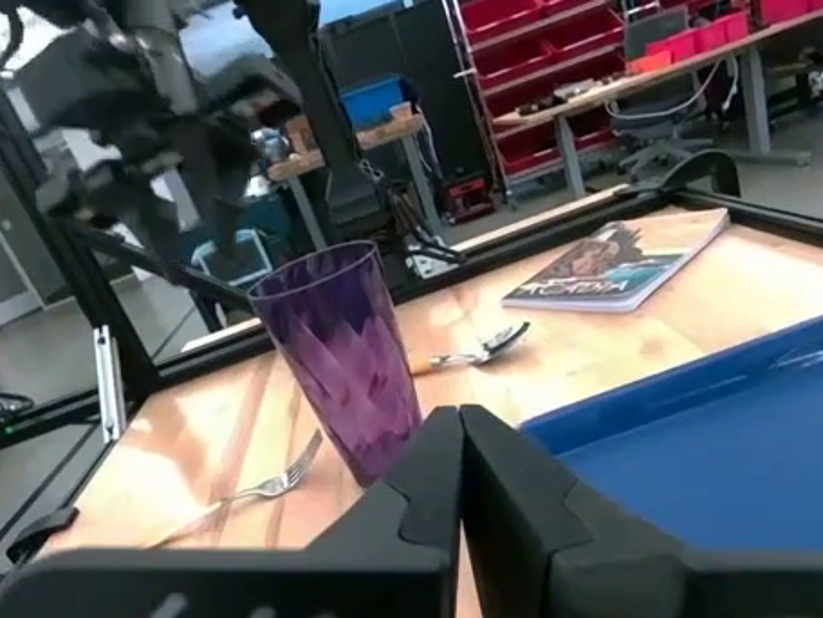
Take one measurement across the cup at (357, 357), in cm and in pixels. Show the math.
Real span ≈ 7.1 cm
Endpoints: (301, 389), (397, 335)
Apparent span = √((397 − 301)² + (389 − 335)²) = 110 px
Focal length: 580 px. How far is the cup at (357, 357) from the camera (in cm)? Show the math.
Distance = focal length × real span / apparent span = 580 × 7.1 / 110 = 37.4 cm
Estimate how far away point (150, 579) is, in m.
0.034
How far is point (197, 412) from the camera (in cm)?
64.3
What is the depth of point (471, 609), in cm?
28.7
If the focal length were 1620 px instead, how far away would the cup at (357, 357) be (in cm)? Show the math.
Distance = focal length × real span / apparent span = 1620 × 7.1 / 110 = 104.6 cm
